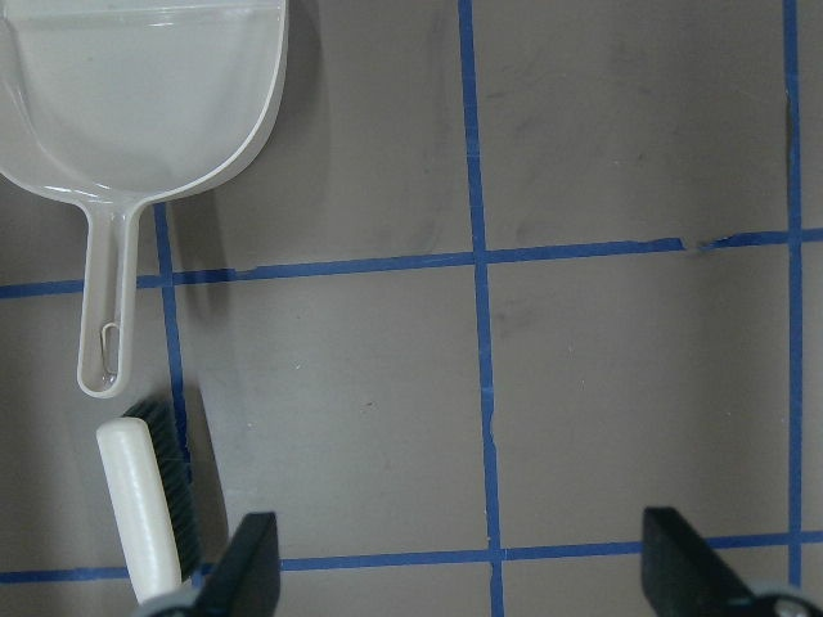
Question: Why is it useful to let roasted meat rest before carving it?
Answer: Resting helps the meat hold on to its juices when it is cut.

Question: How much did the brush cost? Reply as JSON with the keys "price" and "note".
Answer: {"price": null, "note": "The photo doesn't show what the brush cost."}

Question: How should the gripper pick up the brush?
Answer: Grip it firmly around the middle of its white handle, keeping clear of the bristles.

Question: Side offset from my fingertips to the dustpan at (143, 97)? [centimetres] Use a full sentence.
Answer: The arm's lateral step to align the jaws with the dustpan at (143, 97) is 21.8 centimetres to the left.

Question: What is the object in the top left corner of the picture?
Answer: A white dustpan

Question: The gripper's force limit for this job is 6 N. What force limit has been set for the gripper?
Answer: The gripper's force limit is set to 6 N.

